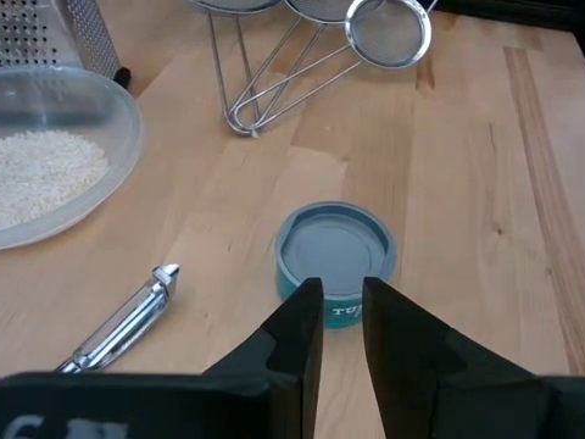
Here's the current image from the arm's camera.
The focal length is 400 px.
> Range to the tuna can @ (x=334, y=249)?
0.218 m
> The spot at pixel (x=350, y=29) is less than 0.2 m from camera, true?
no
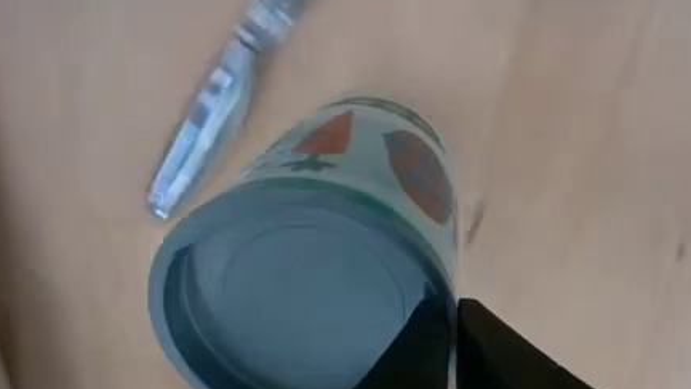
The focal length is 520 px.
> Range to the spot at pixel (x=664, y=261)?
0.210 m
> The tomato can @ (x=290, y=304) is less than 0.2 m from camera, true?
yes
